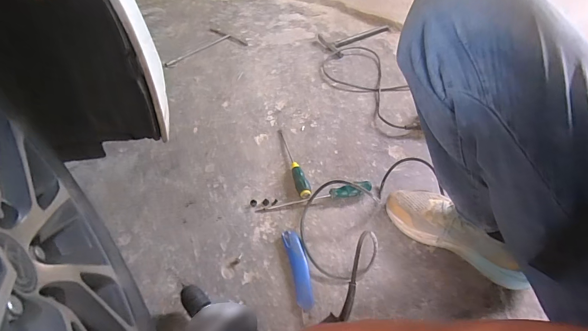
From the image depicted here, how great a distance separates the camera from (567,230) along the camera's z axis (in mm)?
322

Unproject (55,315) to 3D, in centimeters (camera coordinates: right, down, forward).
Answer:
(-21.2, 13.4, 28.4)

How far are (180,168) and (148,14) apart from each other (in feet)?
3.17

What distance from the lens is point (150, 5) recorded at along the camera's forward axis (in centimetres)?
147.5

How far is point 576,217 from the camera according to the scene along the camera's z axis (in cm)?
32.2

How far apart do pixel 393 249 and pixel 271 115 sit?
1.683ft

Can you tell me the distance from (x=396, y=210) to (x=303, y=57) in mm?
742

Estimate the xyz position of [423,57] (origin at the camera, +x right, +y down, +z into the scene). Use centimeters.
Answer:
(14.9, -12.4, 36.7)

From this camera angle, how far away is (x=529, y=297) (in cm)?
59.0

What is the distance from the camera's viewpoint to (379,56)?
1207 millimetres

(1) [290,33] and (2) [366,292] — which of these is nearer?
(2) [366,292]

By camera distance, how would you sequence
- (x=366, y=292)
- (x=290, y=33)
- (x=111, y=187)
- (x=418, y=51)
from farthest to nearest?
(x=290, y=33), (x=111, y=187), (x=366, y=292), (x=418, y=51)

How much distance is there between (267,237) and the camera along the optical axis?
0.67m

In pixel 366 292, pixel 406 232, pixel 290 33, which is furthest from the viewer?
pixel 290 33

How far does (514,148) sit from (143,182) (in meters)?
0.73

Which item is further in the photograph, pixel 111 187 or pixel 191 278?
pixel 111 187

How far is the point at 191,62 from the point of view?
3.747ft

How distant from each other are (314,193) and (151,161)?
1.377ft

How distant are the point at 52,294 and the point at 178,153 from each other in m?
0.52

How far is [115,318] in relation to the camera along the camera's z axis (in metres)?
0.41

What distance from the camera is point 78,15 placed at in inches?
16.60

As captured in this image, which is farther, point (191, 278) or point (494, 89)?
point (191, 278)

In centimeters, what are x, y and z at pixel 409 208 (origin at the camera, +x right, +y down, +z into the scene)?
(24.0, 8.9, 66.0)
